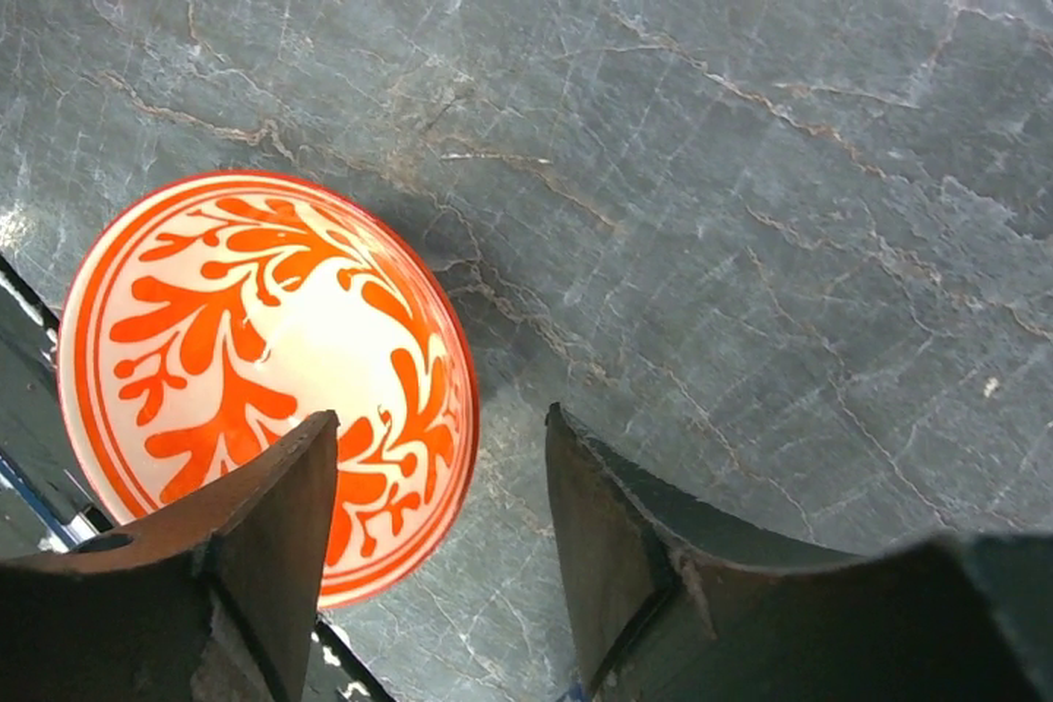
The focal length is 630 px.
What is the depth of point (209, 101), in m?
0.204
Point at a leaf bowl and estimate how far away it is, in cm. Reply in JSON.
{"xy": [269, 380], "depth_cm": 20.5}
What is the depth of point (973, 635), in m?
0.034
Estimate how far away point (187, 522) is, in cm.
8.2
